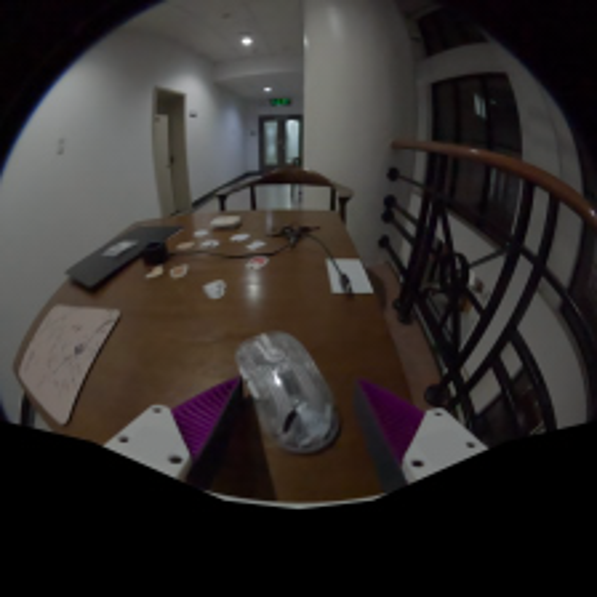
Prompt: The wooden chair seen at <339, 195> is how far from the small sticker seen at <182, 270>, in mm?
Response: 731 millimetres

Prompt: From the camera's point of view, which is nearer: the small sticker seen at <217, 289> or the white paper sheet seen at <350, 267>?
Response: the small sticker

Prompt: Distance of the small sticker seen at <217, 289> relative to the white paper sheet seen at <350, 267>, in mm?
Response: 218 millimetres

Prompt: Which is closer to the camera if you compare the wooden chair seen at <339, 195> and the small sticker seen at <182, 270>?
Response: the small sticker

